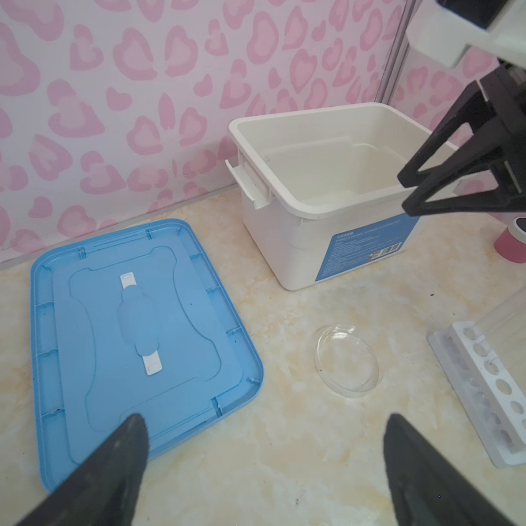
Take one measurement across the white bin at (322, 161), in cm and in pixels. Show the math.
Actual size ≈ 27.0 cm
Opposite edges: (323, 108), (342, 272)
Apparent size = √((342 − 323)² + (272 − 108)²) = 165 px
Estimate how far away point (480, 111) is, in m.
0.214
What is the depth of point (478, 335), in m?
0.378
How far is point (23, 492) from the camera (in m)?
0.286
